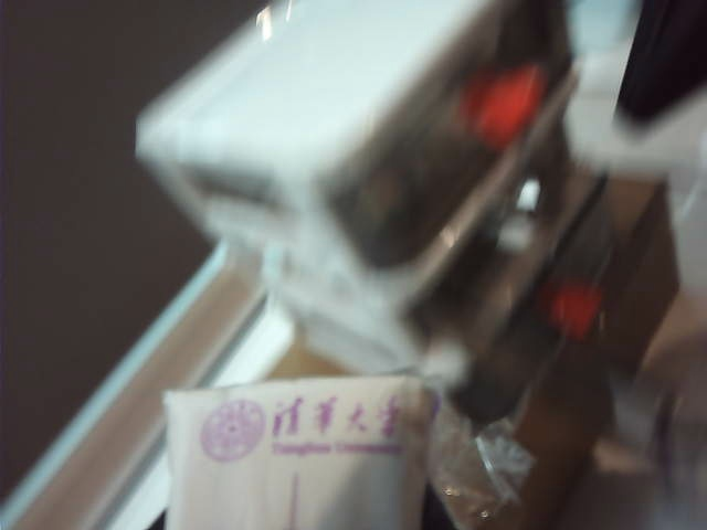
Query: Of the spot at pixel (270, 422) and the spot at pixel (150, 235), which has the smaller depth?
Result: The spot at pixel (270, 422).
Query: how far away is the spot at pixel (70, 274) from the camera in this shot
Measure in inches.
Result: Approx. 21.2 inches.
Query: please estimate depth for the spot at pixel (363, 61)
Measure in inches.
Result: Approx. 6.8 inches.
Query: Less than 3 inches from the camera: is that where the spot at pixel (415, 178) is?
Result: No.
Query: Which of the spot at pixel (452, 135) or the spot at pixel (602, 104) is the shorter distance from the camera?
Result: The spot at pixel (452, 135).
Query: In three-dimensional space, how far apart are the spot at pixel (150, 235) and the spot at pixel (270, 422), in inches?
Result: Approx. 22.2 inches.
